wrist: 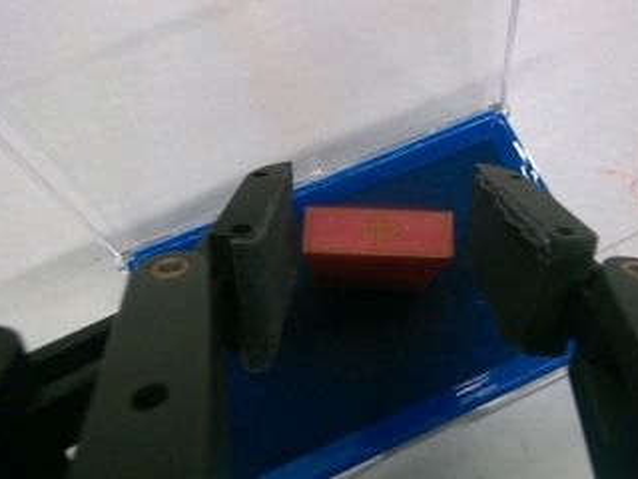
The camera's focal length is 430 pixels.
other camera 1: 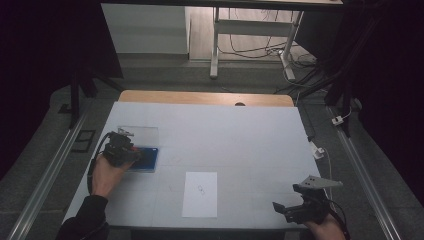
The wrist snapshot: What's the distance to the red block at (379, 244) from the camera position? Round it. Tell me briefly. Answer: The red block at (379, 244) sits about 10 centimetres away.
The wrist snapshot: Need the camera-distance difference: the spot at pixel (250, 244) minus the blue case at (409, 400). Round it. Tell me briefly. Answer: -4 centimetres.
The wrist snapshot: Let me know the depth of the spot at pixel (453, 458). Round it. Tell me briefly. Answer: 13 centimetres from the camera.
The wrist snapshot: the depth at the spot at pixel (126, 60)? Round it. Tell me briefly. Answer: It's about 18 centimetres away.
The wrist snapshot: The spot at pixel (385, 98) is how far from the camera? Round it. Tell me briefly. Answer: The depth is 17 centimetres.
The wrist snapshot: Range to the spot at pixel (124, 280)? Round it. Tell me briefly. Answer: Around 16 centimetres.
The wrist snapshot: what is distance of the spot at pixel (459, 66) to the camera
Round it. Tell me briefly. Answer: I'd estimate 17 centimetres.
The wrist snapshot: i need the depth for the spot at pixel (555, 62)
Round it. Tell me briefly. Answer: Roughly 17 centimetres.
